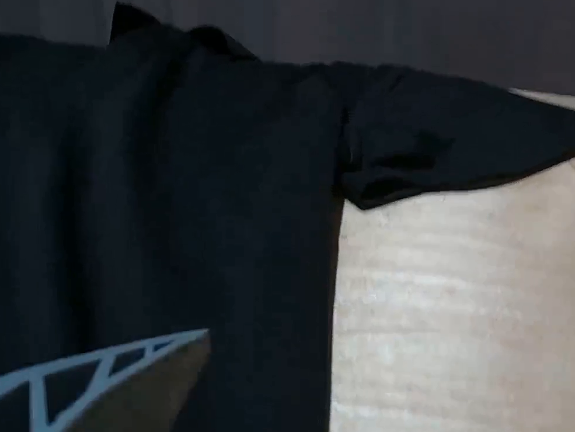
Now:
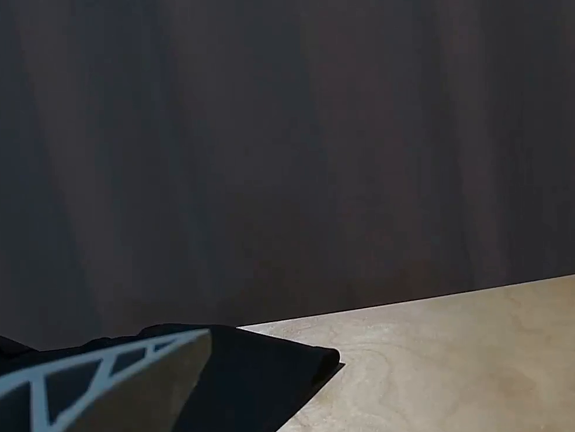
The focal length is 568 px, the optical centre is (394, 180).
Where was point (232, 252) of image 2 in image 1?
[422, 67]
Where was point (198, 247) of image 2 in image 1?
[390, 53]
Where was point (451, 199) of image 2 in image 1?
out of view
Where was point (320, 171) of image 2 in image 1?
[537, 6]
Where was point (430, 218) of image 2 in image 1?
out of view
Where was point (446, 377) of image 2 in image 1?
out of view
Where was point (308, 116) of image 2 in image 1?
out of view
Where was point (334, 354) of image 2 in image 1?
out of view
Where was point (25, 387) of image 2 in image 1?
on the gripper
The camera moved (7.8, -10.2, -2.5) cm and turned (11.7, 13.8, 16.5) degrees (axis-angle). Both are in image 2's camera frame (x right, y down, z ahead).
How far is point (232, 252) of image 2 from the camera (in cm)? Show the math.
In image 1: (422, 67)
Lens distortion: small
With the camera's turn undone = (422, 67) rotated by (-11.7, -13.8, -16.5) degrees = (269, 199)
Disparity in y = 199 − 252 = -53 px
Pixels from centre = 199 − 180 = 19 px
Depth = (focal length × move down − pixels from centre × move ahead) / disparity = (568 × (-10.2) − 19 × (-2.5)) / (-53) = (-5793.6 − (-47.5)) / (-53) = -5746.1 / (-53) = 108.4 cm
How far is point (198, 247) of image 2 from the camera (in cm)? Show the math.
In image 1: (390, 53)
Lens distortion: small
With the camera's turn undone = (390, 53) rotated by (-11.7, -13.8, -16.5) degrees = (233, 194)
Disparity in y = 194 − 247 = -53 px
Pixels from centre = 194 − 180 = 14 px
Depth = (focal length × move down − pixels from centre × move ahead) / disparity = (568 × (-10.2) − 14 × (-2.5)) / (-53) = (-5793.6 − (-35)) / (-53) = -5758.6 / (-53) = 108.7 cm
